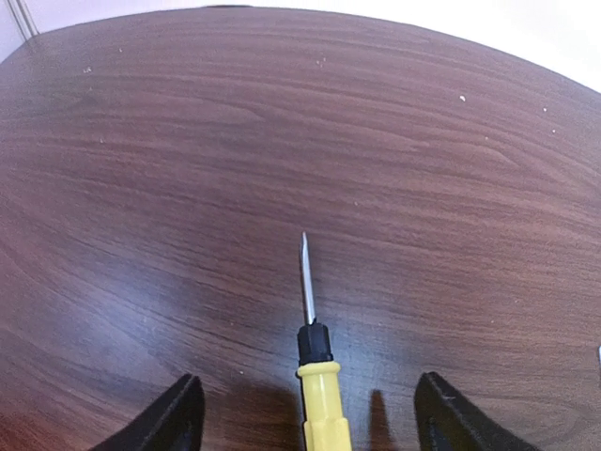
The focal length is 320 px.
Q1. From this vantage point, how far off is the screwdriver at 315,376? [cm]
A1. That's 12.3 centimetres.

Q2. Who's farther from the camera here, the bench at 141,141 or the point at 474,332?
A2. The bench at 141,141 is more distant.

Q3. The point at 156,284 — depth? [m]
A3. It's 0.160 metres away.

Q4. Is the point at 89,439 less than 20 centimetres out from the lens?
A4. yes

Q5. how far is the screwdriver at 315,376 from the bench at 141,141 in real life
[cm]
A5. Best guess: 20.7 centimetres.

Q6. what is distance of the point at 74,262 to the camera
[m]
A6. Close to 0.164 metres.

